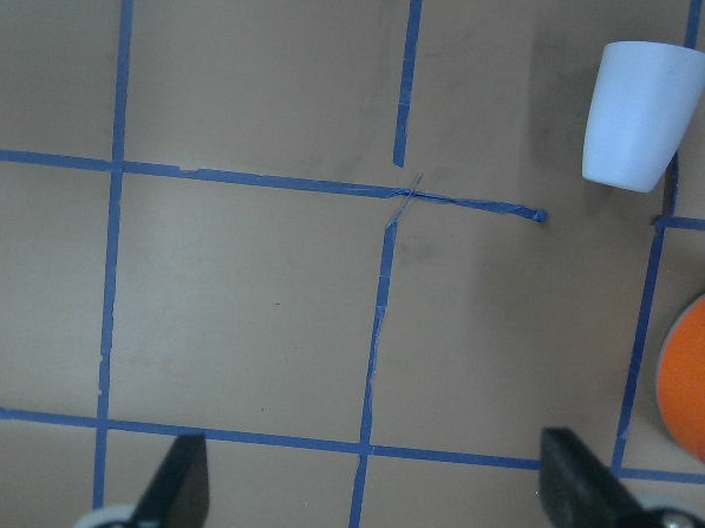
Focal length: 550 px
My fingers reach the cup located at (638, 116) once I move 21.8 cm right, 12.9 cm up and 26.8 cm forward.
